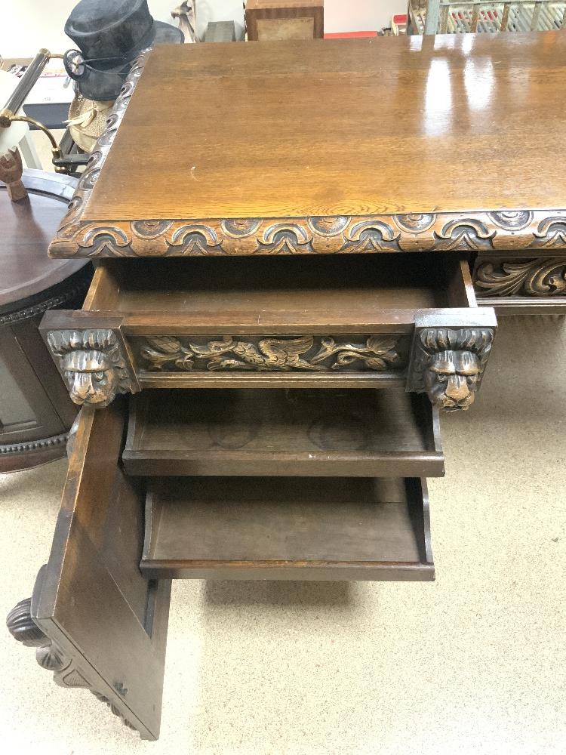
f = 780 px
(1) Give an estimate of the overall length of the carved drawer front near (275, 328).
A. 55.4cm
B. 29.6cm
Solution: A
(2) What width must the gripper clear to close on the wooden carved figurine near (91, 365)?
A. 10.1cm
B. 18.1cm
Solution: A
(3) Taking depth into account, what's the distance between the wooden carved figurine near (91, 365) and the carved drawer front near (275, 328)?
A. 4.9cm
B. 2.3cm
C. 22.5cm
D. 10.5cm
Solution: C
